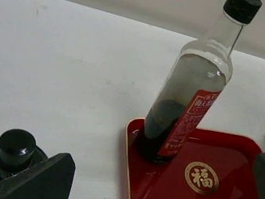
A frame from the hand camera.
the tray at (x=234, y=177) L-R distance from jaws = right: 10.2 centimeters
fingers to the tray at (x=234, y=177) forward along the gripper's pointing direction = 16.5 centimeters
